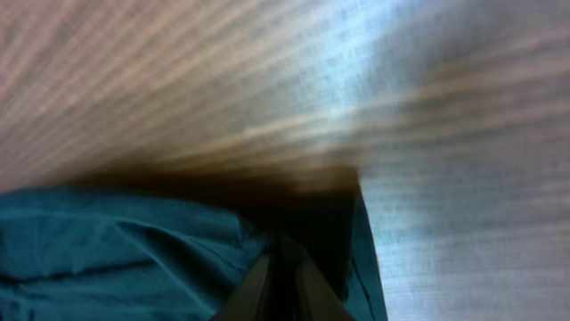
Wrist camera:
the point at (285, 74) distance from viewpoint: 14.3 centimeters
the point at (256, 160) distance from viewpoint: 16.8 centimeters
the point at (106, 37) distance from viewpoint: 17.4 centimeters
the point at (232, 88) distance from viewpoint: 15.6 centimeters
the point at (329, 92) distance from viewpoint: 13.9 centimeters
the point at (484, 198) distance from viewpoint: 13.1 centimeters
